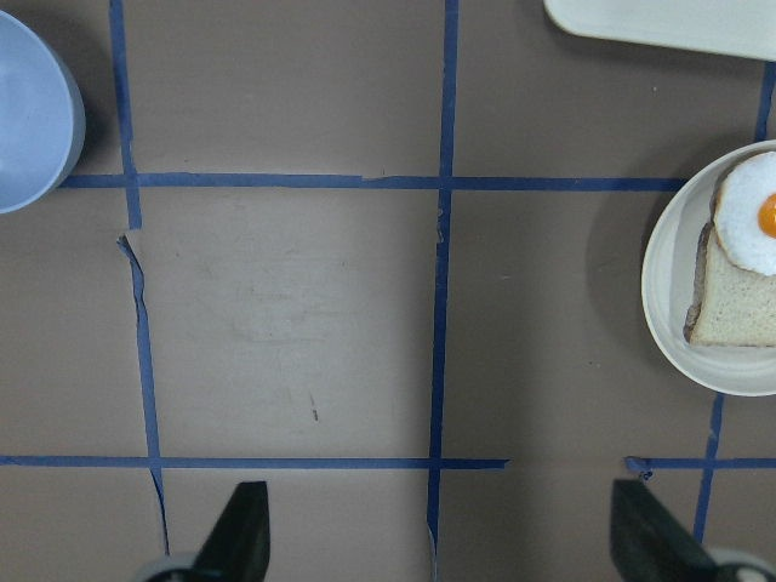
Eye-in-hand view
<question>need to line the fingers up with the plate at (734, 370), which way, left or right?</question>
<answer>Right.</answer>
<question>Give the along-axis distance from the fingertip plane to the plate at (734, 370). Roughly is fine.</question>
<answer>Around 30 centimetres.</answer>
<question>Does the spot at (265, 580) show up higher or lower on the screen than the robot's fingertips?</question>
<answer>Lower.</answer>
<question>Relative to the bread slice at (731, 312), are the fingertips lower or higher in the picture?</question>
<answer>Lower.</answer>
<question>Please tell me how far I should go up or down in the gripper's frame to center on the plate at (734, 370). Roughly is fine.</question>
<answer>Down by 4 centimetres.</answer>
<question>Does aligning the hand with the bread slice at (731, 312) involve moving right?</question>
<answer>Yes.</answer>
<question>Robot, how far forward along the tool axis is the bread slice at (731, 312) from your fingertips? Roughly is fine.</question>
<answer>Around 28 centimetres.</answer>
